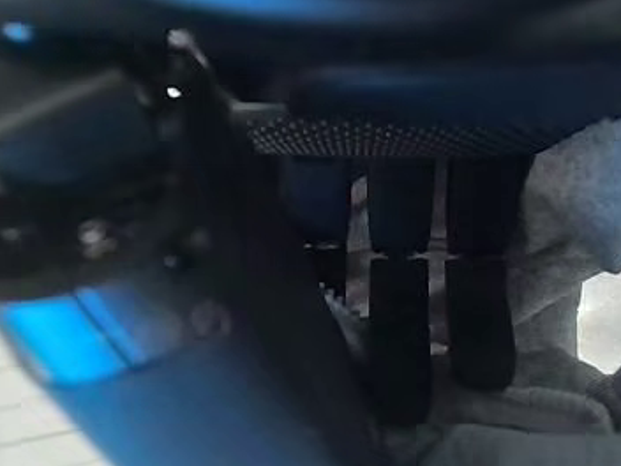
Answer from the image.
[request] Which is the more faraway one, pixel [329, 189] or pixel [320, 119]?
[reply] Pixel [329, 189]
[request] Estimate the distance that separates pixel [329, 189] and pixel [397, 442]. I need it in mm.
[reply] About 53 millimetres
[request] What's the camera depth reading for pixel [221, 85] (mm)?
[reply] About 64 millimetres
